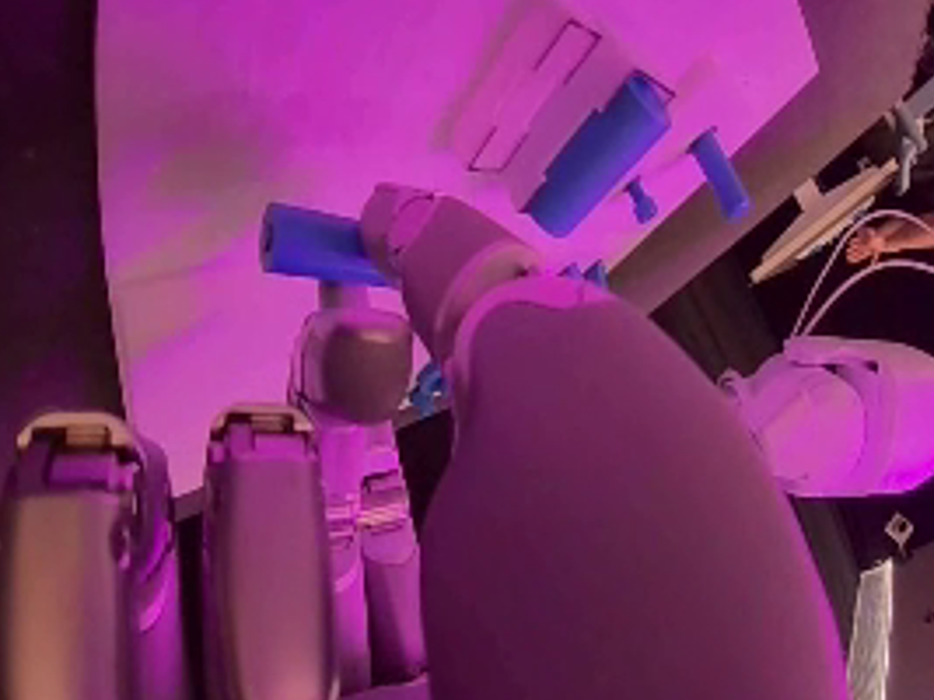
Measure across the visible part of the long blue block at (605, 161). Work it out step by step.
Real size ~ 2.6 cm
Endpoints: (573, 129), (625, 181)
Apparent size = sqrt((625 - 573)**2 + (181 - 129)**2) = 74 px
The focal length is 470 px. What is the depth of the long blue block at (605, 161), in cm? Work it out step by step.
Depth = focal length * real size / apparent size = 470 * 2.6 / 74 = 16.5 cm
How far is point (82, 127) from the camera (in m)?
0.084
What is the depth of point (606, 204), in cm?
25.1
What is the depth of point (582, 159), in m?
0.158
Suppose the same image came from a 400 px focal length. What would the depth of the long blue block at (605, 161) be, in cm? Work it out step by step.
Depth = focal length * real size / apparent size = 400 * 2.6 / 74 = 14.1 cm
